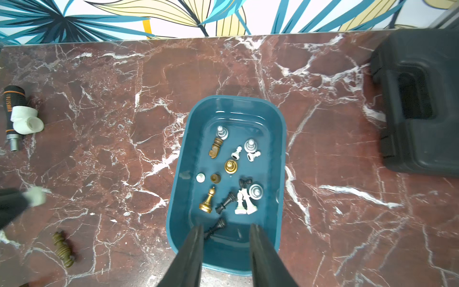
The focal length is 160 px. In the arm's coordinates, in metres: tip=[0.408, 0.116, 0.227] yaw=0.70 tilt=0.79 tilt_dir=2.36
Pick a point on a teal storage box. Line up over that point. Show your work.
Teal storage box: at (178, 199)
Spot straight below the gripper: (235, 211)
Offset right in the picture ≈ -0.092 m
Offset up in the picture ≈ 0.018 m
Picture right, in the arm's axes = (cos(yaw), sin(yaw)) = (cos(0.70), sin(0.70)) = (0.765, 0.644)
Picture up, in the arm's axes = (-sin(yaw), cos(yaw)) = (-0.644, 0.765)
Move = offset right * picture right + offset up * picture up = -0.092 * (0.765, 0.644) + 0.018 * (-0.644, 0.765) = (-0.082, -0.045) m
New position = tip + move = (0.408, 0.116) + (-0.082, -0.045) = (0.326, 0.071) m
Distance to move = sqrt((-0.082)^2 + (-0.045)^2) = 0.094 m
Already lined up (within 0.02 m)? 0.094 >= 0.02, so no
